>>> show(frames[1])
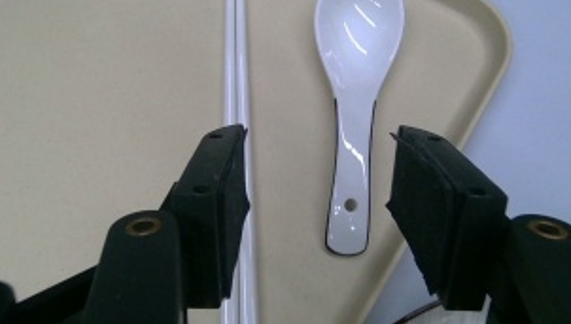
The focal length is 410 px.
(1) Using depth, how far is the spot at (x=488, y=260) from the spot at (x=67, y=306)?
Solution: 3 inches
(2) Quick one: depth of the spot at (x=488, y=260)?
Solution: 3 inches
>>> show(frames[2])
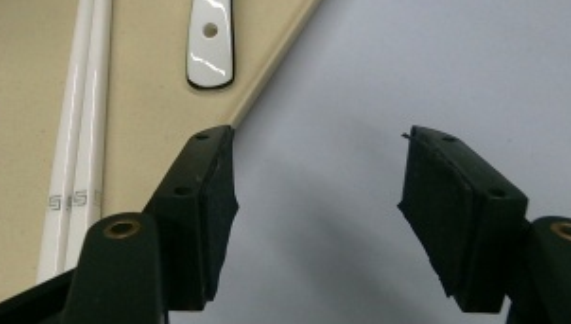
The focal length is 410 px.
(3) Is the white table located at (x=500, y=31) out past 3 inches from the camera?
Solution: Yes
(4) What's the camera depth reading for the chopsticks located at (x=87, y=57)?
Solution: 8 inches
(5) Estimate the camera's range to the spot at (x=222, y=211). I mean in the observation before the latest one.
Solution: 3 inches
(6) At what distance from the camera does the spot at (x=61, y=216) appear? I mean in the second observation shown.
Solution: 7 inches
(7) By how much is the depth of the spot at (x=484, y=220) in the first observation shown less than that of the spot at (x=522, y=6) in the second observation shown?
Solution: 5 inches
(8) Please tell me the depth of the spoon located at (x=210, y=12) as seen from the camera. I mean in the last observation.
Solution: 8 inches
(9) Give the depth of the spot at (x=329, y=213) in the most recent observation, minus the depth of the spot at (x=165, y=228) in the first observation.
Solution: 4 inches
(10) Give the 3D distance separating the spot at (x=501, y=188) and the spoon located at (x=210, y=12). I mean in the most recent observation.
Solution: 6 inches
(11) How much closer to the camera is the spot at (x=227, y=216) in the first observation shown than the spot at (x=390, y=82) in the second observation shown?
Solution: 4 inches
